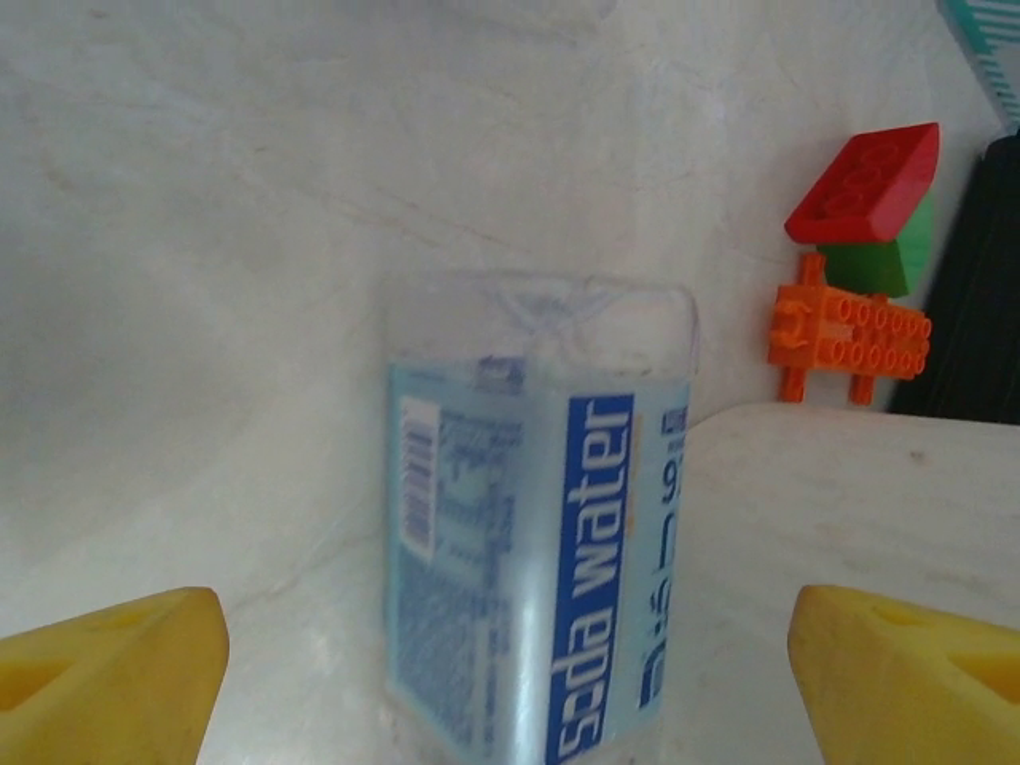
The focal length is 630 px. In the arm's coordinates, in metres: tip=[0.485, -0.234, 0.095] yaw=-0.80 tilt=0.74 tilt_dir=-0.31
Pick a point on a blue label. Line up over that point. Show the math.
Blue label: at (600, 423)
Where the gripper would land: (321, 508)
Error right in the picture ≈ 0.030 m
Error up in the picture ≈ 0.024 m
Picture right, in the arm's axes = (cos(yaw), sin(yaw)) = (cos(-0.80), sin(-0.80)) = (0.697, -0.717)
Picture up, in the arm's axes = (-sin(yaw), cos(yaw)) = (0.717, 0.697)
Move = error right × picture right + error up × picture up = 0.030 × (0.697, -0.717) + 0.024 × (0.717, 0.697) = (0.038, -0.005) m
Target = tip + move = (0.485, -0.234) + (0.038, -0.005) = (0.523, -0.239) m
Length of the move = √(0.038² + (-0.005)²) = 0.038 m
Lined up before moving (within 0.02 m)? 0.038 ≥ 0.02, so no
